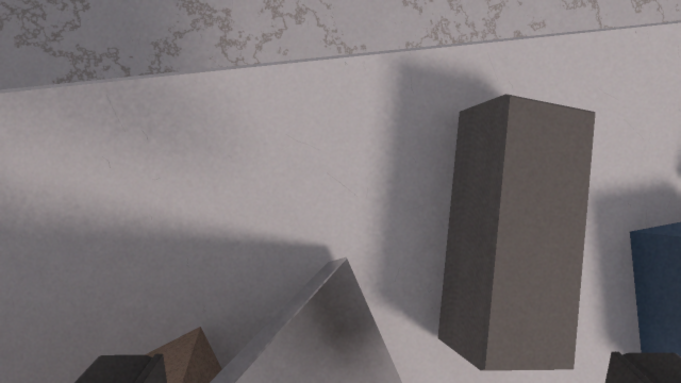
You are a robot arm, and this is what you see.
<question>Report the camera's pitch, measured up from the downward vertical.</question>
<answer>14 deg</answer>
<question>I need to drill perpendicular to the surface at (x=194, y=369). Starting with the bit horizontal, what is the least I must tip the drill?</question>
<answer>0 deg</answer>
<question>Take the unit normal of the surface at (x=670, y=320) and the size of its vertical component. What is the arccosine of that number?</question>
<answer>90 deg</answer>
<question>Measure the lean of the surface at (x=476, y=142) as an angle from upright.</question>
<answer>0 deg</answer>
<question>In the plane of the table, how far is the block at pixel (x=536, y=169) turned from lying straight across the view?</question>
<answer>84 deg</answer>
